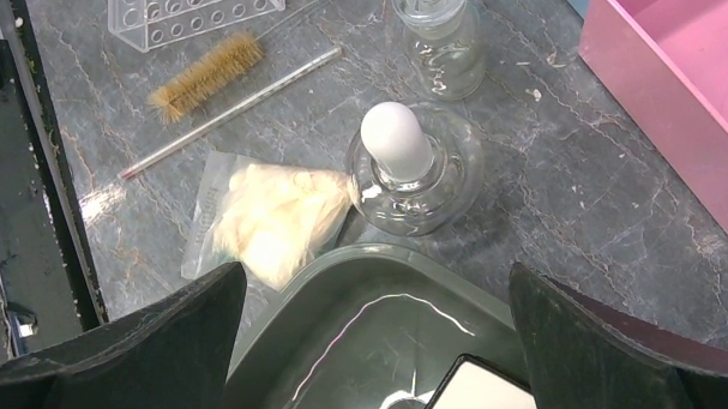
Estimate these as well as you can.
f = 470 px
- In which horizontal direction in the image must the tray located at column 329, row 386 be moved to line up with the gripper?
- right
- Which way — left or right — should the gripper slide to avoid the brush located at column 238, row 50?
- right
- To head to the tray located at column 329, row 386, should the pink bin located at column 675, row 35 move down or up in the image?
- down
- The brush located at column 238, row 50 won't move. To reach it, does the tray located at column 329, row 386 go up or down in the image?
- up
